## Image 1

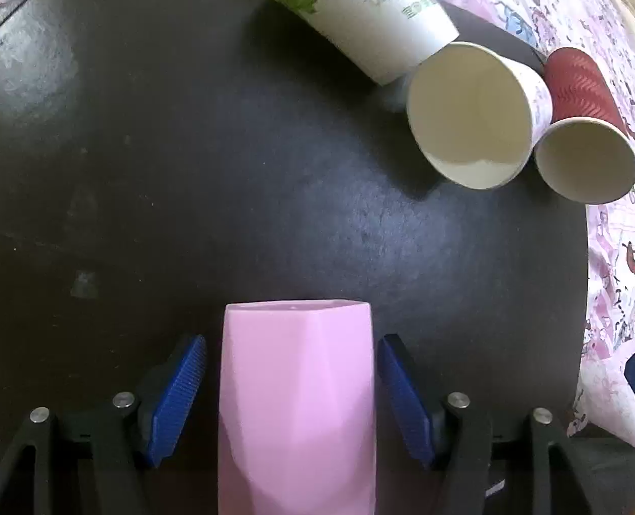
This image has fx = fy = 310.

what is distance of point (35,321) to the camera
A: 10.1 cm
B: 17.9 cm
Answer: A
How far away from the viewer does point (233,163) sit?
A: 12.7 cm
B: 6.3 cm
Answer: A
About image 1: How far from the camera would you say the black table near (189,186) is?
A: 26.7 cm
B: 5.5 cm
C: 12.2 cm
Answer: C
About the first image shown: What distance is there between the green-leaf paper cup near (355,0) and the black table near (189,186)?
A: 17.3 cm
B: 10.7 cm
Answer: B
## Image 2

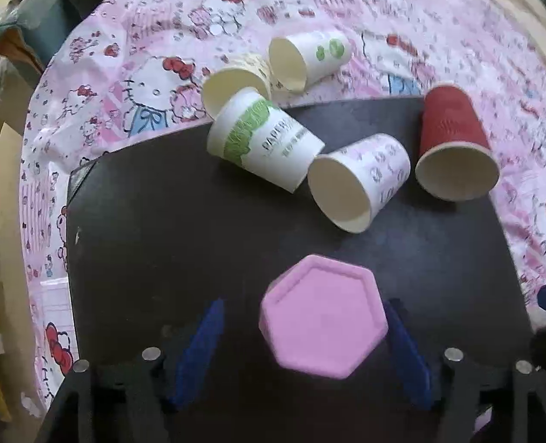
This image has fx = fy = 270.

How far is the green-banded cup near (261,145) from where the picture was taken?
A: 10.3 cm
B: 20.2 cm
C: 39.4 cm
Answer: B
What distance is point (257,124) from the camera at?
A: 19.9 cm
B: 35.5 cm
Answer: A
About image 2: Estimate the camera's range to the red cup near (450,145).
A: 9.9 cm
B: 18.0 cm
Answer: B
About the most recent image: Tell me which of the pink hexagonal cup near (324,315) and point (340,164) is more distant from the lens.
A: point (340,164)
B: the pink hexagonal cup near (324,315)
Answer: A
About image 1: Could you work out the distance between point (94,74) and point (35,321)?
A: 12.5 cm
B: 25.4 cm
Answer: A
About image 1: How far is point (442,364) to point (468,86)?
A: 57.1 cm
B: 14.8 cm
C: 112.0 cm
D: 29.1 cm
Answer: B
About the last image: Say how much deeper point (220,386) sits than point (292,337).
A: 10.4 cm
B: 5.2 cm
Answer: A
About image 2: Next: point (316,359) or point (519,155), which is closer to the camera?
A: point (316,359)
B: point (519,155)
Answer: A
